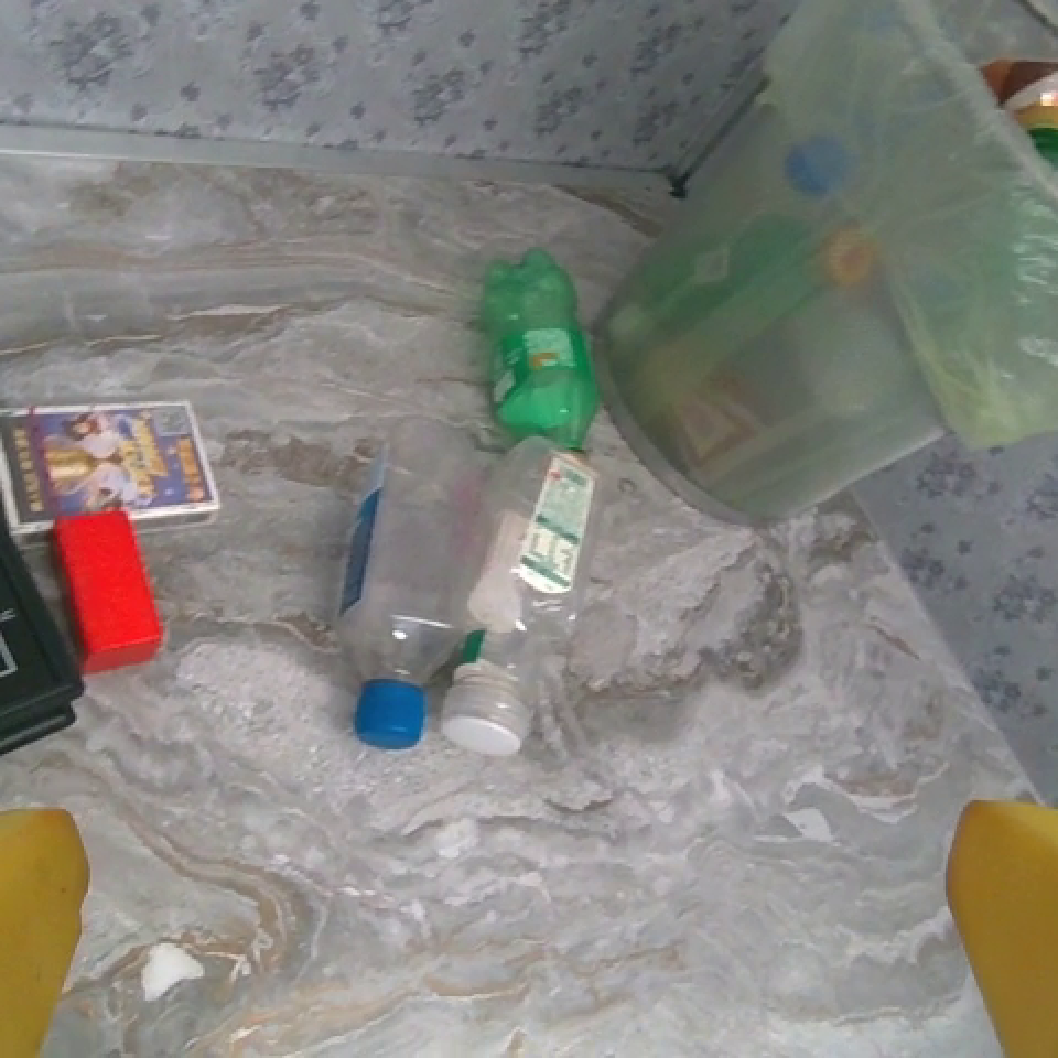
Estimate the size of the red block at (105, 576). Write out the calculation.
Physical size ≈ 6.4 cm
Edge pixels: (92, 514), (125, 664)
Apparent size = sqrt((125 - 92)^2 + (664 - 514)^2) = 154 px
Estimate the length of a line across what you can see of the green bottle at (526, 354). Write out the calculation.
Physical size ≈ 5.5 cm
Edge pixels: (493, 362), (584, 342)
Apparent size = sqrt((584 - 493)^2 + (362 - 342)^2) = 93 px
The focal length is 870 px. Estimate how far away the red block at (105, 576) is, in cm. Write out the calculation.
Distance from the camera = focal length * physical size / apparent size = 870 * 6.4 / 154 = 36.2 cm
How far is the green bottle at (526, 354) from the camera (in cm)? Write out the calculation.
Distance from the camera = focal length * physical size / apparent size = 870 * 5.5 / 93 = 51.5 cm
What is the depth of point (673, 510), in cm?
57.9
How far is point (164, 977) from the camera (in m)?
0.321
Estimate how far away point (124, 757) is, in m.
0.349
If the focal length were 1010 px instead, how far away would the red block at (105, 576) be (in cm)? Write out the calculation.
Distance from the camera = focal length * physical size / apparent size = 1010 * 6.4 / 154 = 42.0 cm
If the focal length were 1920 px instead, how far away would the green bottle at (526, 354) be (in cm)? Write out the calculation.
Distance from the camera = focal length * physical size / apparent size = 1920 * 5.5 / 93 = 113.5 cm
